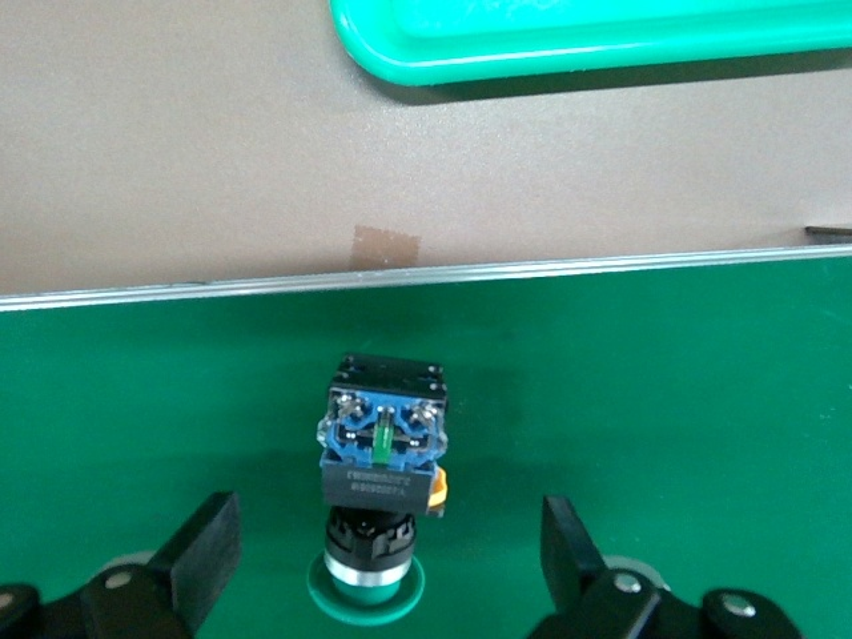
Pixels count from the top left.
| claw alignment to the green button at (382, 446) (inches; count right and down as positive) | 0.0, -1.3 |
